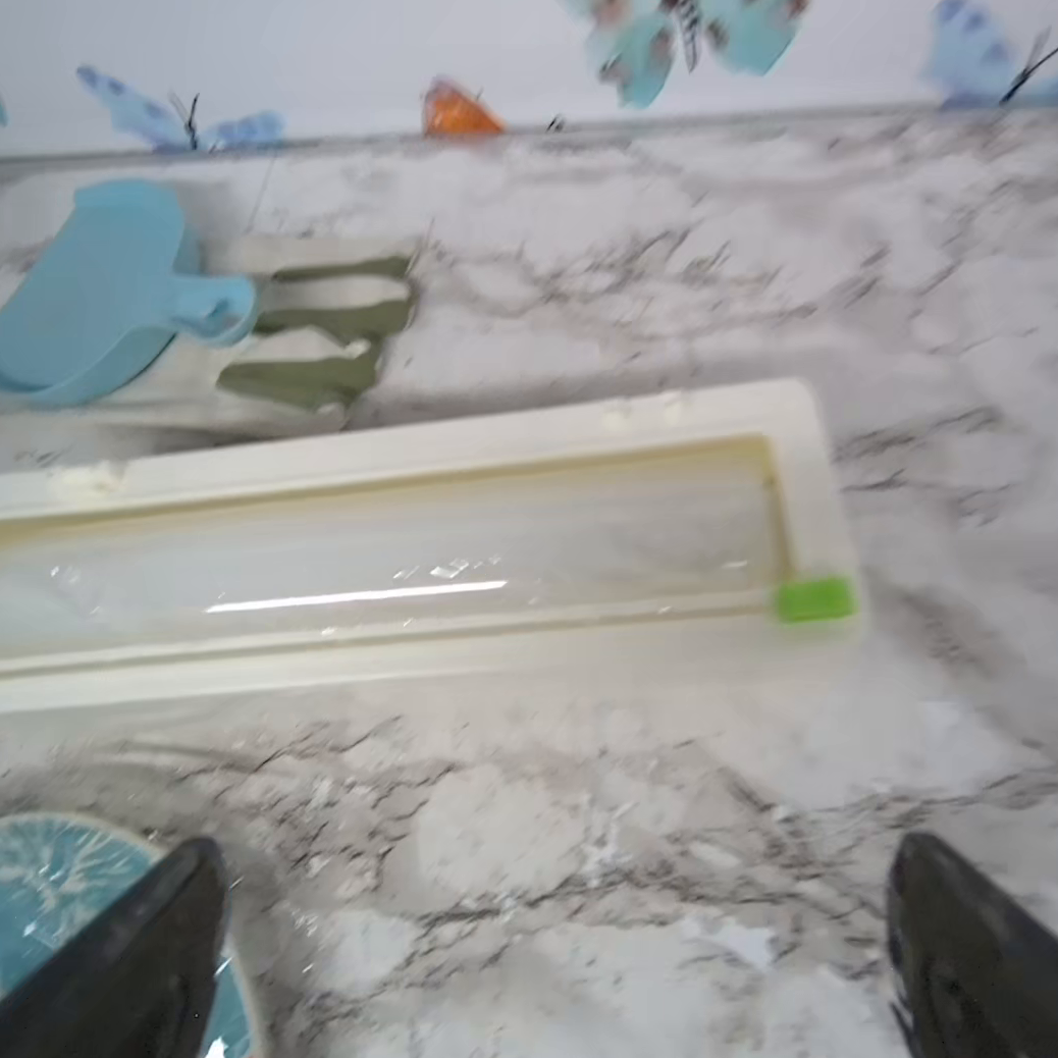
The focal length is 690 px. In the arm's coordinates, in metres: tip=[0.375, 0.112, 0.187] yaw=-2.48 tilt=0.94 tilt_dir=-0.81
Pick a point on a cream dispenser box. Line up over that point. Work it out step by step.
Cream dispenser box: at (383, 474)
Going straight down, the gripper lands at: (606, 870)
Error right in the picture ≈ -0.074 m
Error up in the picture ≈ 0.121 m
Picture right, in the arm's axes = (cos(yaw), sin(yaw)) = (cos(-2.48), sin(-2.48)) = (-0.789, -0.614)
Picture up, in the arm's axes = (-sin(yaw), cos(yaw)) = (0.614, -0.789)
Move = error right × picture right + error up × picture up = -0.074 × (-0.789, -0.614) + 0.121 × (0.614, -0.789) = (0.133, -0.050) m
Target = tip + move = (0.375, 0.112) + (0.133, -0.050) = (0.508, 0.062) m
Distance to move = √(0.133² + (-0.050)²) = 0.142 m
Already lined up (within 0.02 m)? 0.142 ≥ 0.02, so no
